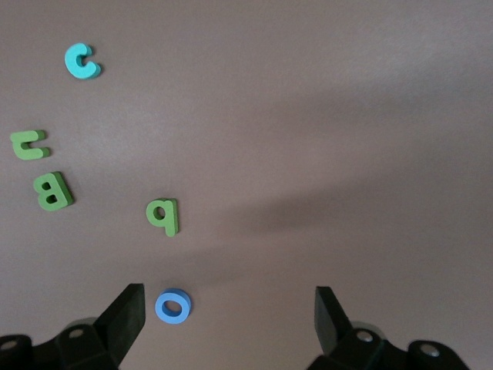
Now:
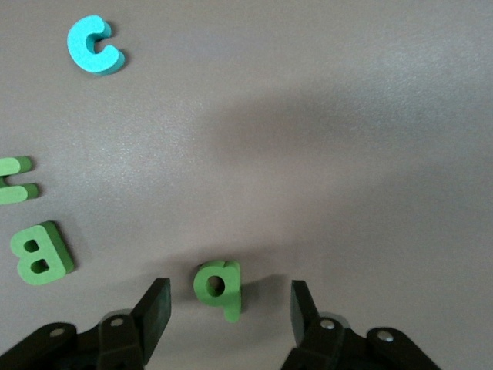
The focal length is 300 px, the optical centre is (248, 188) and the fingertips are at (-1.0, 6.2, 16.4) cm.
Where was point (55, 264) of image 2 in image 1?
[61, 198]
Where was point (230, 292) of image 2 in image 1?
[169, 217]
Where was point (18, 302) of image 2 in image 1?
[38, 222]
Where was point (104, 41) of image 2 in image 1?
[87, 58]
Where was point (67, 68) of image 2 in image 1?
[64, 75]
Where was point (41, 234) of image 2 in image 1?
[52, 179]
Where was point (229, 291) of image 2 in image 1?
[168, 216]
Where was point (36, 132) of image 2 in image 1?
[47, 114]
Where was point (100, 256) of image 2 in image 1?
[89, 194]
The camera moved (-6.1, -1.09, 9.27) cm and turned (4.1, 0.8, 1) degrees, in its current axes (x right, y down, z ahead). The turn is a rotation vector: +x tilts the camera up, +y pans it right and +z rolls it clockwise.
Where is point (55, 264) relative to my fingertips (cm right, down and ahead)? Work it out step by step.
Same point in image 1: (61, 198)
Lens distortion: small
Corrected for the turn = (61, 198) rotated by (-4.1, -0.8, -1) degrees = (54, 223)
Parallax in y = 223 - 264 = -41 px
Pixels from centre = 223 - 188 = 35 px
Depth = (focal length · move down - pixels from centre · move ahead) / parallax = (300 · (-1.09) - 35 · 9.27) / (-41) = (-327 - 324.45) / (-41) = -651.45 / (-41) = 15.9 cm
Right of the camera ≈ -10.4 cm
Down from the camera ≈ 4.1 cm
Offset = (right, down, depth) - fingertips = (-10.4, 4.1, 15.9) - (-1.0, 6.2, 16.4) = (-9.4, -2.1, -0.5) cm
If I closed now, would that point be between the fingertips? no
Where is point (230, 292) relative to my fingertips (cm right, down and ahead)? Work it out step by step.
Same point in image 1: (169, 217)
Lens distortion: small
Corrected for the turn = (169, 217) rotated by (-4.1, -0.8, -1) degrees = (164, 240)
Parallax in x = 164 - 230 = -66 px
Pixels from centre = 164 - 248 = -84 px
Depth = (focal length · move right - pixels from centre · move ahead) / parallax = (300 · (-6.1) - (-84) · 9.27) / (-66) = (-1830 - (-778.68)) / (-66) = -1051.32 / (-66) = 15.9 cm
Right of the camera = (x - centre x) · depth / focal length = (230 - 248) · 15.9 / 300 = -1.0 cm
Down from the camera = (y - centre y) · depth / focal length = (292 - 188) · 15.9 / 300 = 5.5 cm
Offset = (right, down, depth) - fingertips = (-1.0, 5.5, 15.9) - (-1.0, 6.2, 16.4) = (0.0, -0.7, -0.5) cm
If I closed now, would that point be between the fingertips? yes
